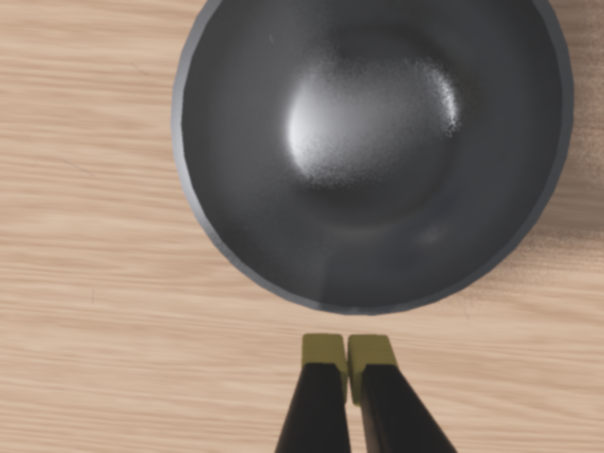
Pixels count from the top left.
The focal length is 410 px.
Is the bowl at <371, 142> left or right of the gripper, and by how much? Answer in cm.
1.1 centimeters right
What is the Euclidean distance from the gripper fingertips to the spot at <457, 205>?
[A] 6.2 centimeters [B] 20.7 centimeters [C] 3.4 centimeters [D] 11.4 centimeters
[A] 6.2 centimeters
Right or left: which way to slide the gripper toward the spot at <593, 122>?
[A] left [B] right
[B] right
